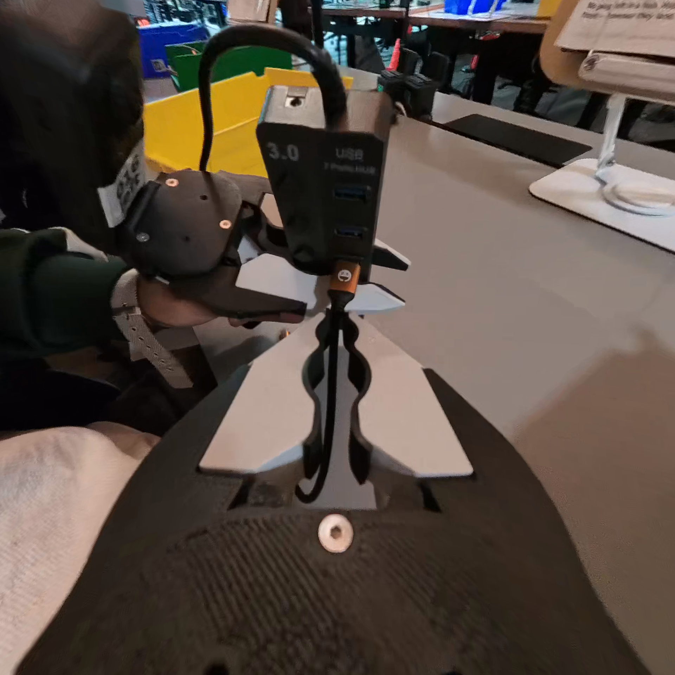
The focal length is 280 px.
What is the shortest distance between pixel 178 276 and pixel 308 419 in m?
0.118

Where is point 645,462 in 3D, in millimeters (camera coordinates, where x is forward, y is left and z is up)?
(193, -209, -85)

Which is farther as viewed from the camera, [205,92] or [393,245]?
[393,245]

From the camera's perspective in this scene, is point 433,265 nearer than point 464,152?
Yes

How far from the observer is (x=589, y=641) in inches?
1.56

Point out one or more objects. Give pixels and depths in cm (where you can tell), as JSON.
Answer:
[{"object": "hub", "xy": [318, 204], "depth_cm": 12.2}, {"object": "black cable", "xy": [330, 400]}, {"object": "yellow bin", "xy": [174, 125], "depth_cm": 46.3}]

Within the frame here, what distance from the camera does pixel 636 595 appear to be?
154mm

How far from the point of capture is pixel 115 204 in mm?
132

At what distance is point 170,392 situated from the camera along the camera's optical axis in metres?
0.334

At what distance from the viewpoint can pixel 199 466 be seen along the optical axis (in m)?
0.065

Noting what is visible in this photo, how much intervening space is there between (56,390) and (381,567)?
0.378 meters

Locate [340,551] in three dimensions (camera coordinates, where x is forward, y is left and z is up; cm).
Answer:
(4.9, -0.1, -3.7)

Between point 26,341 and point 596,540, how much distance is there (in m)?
0.421

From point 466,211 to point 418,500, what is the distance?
0.425 m

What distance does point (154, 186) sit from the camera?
0.525ft

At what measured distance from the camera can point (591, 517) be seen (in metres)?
0.176

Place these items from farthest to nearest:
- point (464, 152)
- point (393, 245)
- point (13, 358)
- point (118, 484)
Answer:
point (464, 152) > point (393, 245) > point (13, 358) > point (118, 484)

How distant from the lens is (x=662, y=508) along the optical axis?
177 mm
